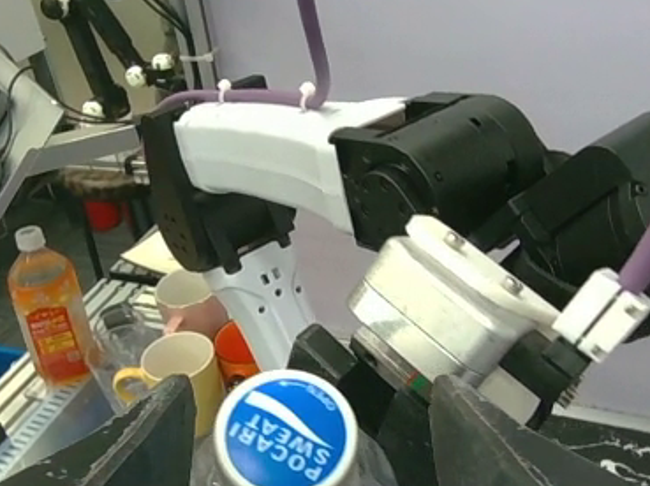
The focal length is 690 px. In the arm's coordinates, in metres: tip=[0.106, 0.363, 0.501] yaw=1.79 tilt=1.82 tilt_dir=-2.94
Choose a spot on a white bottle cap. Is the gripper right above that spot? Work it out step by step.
White bottle cap: pixel (288, 437)
Going straight down, the gripper lands at: (307, 384)
Gap right in the picture ≈ -0.003 m
Gap up in the picture ≈ -0.016 m
Picture right, in the arm's axes = (cos(yaw), sin(yaw)) = (cos(1.79), sin(1.79)) = (-0.217, 0.976)
Picture up, in the arm's axes = (-sin(yaw), cos(yaw)) = (-0.976, -0.217)
Move = gap right × picture right + gap up × picture up = -0.003 × (-0.217, 0.976) + (-0.016) × (-0.976, -0.217) = (0.016, 0.001) m
New position = tip + move = (0.106, 0.363) + (0.016, 0.001) = (0.122, 0.364) m
Length of the move = √(0.016² + 0.001²) = 0.016 m
Lined up (within 0.02 m)? 0.016 < 0.02, so yes
